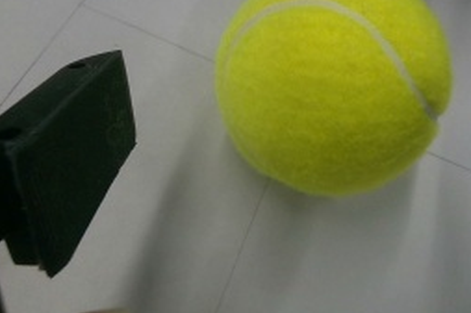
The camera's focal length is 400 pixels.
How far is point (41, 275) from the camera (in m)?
0.116
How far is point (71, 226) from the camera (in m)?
0.070
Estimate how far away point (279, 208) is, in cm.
13.7
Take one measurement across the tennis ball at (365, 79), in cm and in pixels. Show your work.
Real span ≈ 6.2 cm
Opposite edges: (216, 79), (449, 79)
Span in the image = 449 − 216 = 233 px
